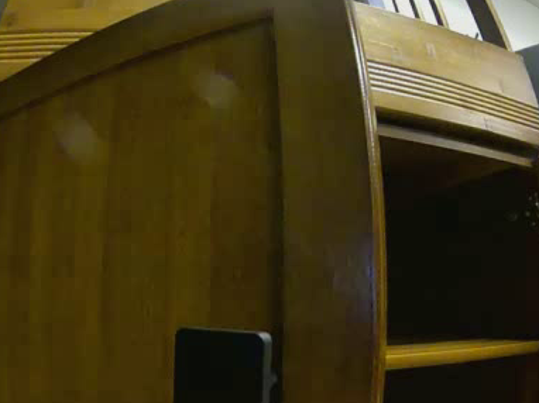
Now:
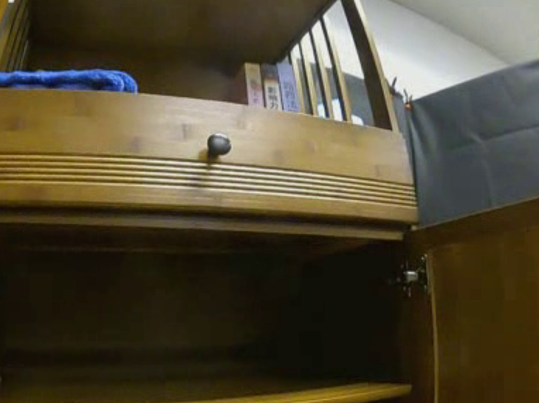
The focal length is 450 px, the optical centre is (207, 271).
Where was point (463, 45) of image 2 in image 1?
[535, 13]
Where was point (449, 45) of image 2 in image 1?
[521, 11]
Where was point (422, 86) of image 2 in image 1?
hidden
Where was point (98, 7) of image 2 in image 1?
out of view
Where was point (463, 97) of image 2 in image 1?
out of view
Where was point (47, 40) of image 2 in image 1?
out of view
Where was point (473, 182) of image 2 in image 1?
out of view
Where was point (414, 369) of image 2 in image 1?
out of view
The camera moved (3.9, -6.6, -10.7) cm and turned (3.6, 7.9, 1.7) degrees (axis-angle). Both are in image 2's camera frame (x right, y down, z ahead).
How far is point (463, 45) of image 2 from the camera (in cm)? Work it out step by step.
Match in image 1: (535, 13)
Lens distortion: too large to triangulate
Depth by eye: about 202.1 cm
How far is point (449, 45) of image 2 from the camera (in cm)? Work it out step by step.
Match in image 1: (521, 11)
Lens distortion: too large to triangulate
Depth by eye: about 196.3 cm
